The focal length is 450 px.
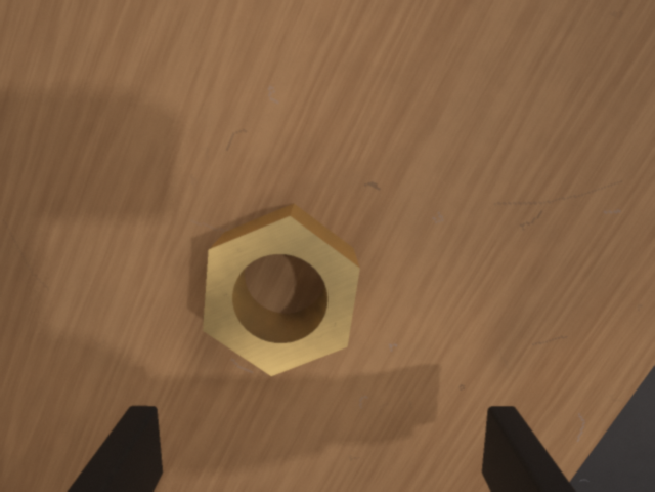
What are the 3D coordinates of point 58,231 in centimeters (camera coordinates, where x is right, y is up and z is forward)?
(-7.8, 0.4, 13.0)

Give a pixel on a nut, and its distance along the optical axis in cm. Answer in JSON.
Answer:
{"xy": [267, 327], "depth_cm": 12.6}

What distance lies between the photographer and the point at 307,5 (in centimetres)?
11.7

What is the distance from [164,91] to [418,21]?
7.1 cm

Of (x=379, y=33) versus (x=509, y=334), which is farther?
(x=509, y=334)

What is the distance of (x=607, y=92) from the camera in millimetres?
125

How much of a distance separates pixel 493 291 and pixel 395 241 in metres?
0.035

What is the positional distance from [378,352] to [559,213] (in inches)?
2.72

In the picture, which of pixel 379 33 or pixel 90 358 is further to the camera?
pixel 90 358

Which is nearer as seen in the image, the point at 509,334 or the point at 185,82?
the point at 185,82

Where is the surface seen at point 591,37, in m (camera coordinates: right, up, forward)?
(0.071, 0.056, 0.121)

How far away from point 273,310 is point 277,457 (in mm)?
54

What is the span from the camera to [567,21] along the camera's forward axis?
0.120 metres

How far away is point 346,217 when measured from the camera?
0.132 meters

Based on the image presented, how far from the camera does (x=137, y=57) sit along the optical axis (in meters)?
0.119

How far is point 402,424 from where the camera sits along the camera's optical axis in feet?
0.491

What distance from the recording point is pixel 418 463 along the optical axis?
0.154 m

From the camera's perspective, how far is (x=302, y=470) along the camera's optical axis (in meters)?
0.153
